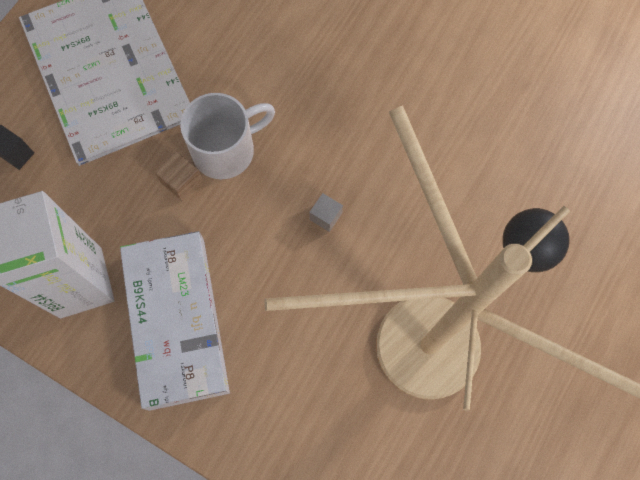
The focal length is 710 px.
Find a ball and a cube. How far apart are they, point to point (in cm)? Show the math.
Ball: pixel (547, 246), depth ≈ 59.4 cm
Cube: pixel (179, 176), depth ≈ 84.7 cm
Offset across the image ≈ 36.9 cm
Depth offset = 84.7 - 59.4 = 25.3 cm
Total distance = √(offset across the image² + depth offset²) = √(36.9² + 25.3²) = 44.7 cm
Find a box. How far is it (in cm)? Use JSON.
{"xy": [50, 258], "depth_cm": 65.3}
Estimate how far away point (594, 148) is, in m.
0.902
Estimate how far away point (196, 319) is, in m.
0.794
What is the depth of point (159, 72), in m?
0.920
